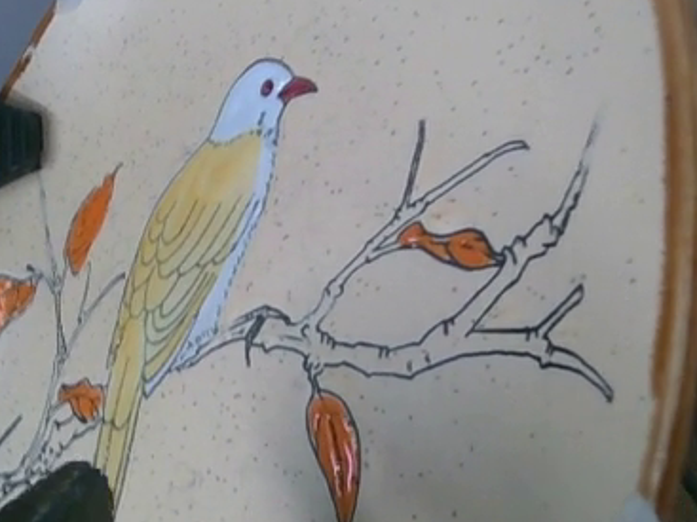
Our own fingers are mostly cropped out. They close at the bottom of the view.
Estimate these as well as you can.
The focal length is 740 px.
What side-to-side motion aligns the claw with the bird plate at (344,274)?
-> Right 0.2cm.
What is the forward (approach-axis) distance from the jaw tips to the bird plate?
[A] 2.6cm [B] 1.4cm
-> [A] 2.6cm
